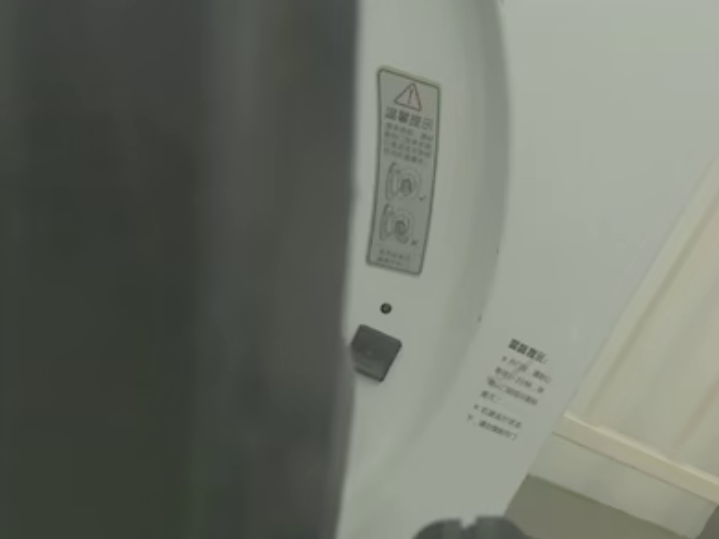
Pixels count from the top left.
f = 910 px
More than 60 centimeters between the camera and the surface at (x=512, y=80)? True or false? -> false
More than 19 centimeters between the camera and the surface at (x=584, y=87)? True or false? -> true
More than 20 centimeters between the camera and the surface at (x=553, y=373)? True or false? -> true
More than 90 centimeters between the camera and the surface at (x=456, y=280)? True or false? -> false
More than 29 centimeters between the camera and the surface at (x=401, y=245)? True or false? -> true
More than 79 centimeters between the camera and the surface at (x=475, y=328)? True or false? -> false
